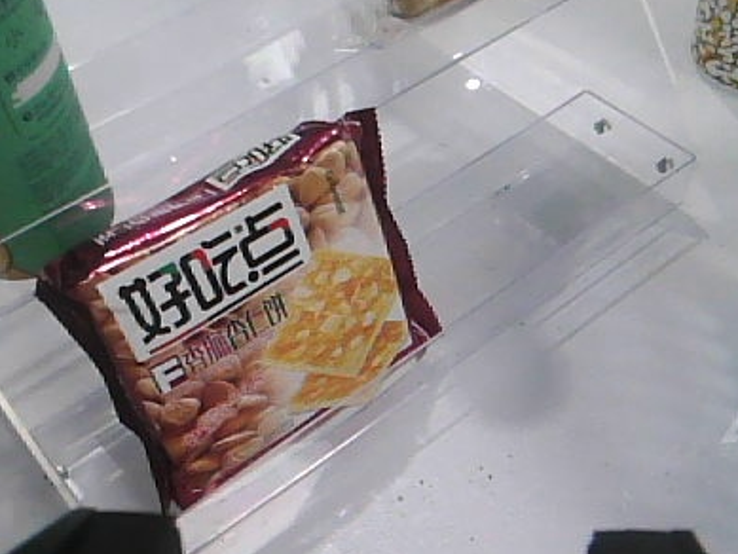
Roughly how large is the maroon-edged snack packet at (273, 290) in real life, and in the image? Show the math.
Real size ≈ 13.4 cm
Opposite edges: (110, 390), (393, 219)
Size in the image = sqrt((393 - 110)^2 + (390 - 219)^2) = 331 px
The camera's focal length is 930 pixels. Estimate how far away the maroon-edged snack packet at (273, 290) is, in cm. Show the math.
Depth = focal length * real size / size in the image = 930 * 13.4 / 331 = 37.6 cm
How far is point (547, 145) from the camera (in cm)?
54.1
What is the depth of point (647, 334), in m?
0.455
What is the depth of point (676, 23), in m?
0.605
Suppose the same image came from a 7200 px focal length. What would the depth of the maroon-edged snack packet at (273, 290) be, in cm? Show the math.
Depth = focal length * real size / size in the image = 7200 * 13.4 / 331 = 291.5 cm
